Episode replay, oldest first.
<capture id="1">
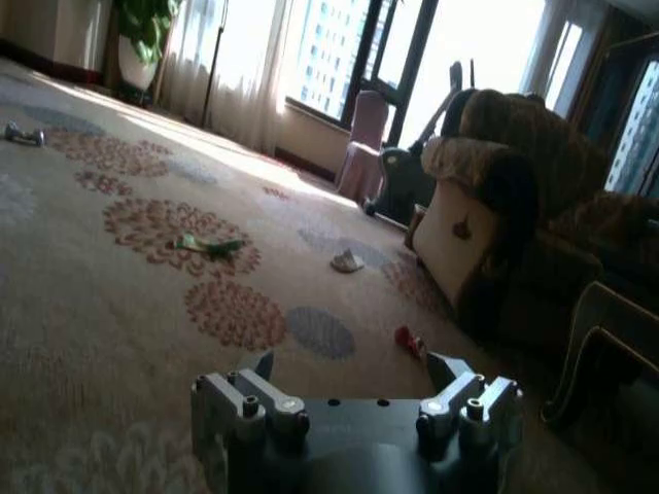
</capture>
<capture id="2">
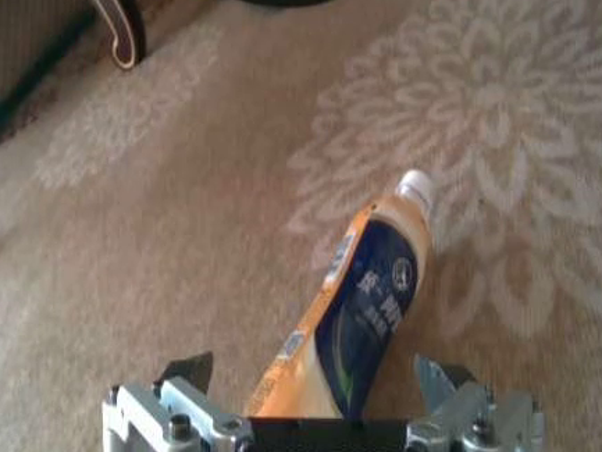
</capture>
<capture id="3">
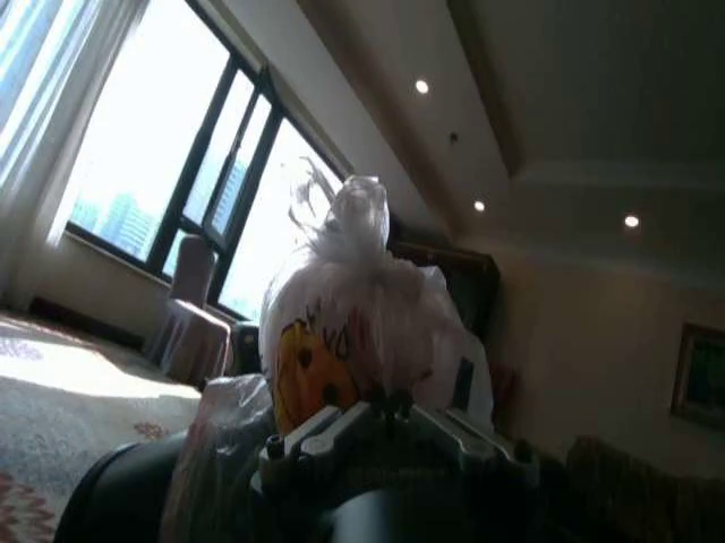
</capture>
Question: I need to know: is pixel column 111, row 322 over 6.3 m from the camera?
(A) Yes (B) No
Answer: (B)

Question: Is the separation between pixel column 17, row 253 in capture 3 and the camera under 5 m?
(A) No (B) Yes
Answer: (B)

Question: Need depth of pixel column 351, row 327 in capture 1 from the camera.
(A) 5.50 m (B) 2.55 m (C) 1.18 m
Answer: (C)

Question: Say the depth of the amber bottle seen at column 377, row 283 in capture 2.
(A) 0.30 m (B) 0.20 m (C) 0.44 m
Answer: (A)

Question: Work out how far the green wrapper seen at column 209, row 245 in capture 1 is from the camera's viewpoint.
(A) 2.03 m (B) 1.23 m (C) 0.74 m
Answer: (B)

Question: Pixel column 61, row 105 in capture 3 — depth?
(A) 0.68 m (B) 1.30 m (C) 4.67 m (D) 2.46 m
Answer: (D)

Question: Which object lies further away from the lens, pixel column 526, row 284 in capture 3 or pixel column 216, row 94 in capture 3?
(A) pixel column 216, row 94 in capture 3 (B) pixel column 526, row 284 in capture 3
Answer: (B)

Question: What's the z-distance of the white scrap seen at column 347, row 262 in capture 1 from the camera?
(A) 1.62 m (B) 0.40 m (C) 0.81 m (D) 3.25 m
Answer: (A)

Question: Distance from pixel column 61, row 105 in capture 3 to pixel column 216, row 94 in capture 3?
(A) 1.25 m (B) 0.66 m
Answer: (A)

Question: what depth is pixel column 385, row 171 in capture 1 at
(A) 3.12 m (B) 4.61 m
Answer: (A)

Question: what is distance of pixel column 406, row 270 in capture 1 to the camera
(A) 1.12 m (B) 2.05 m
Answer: (B)

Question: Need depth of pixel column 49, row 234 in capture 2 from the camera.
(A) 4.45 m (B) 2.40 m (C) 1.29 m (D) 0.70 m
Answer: (D)

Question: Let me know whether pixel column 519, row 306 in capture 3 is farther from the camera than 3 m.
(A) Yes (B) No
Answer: (A)

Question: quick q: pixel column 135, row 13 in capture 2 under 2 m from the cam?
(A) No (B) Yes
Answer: (B)

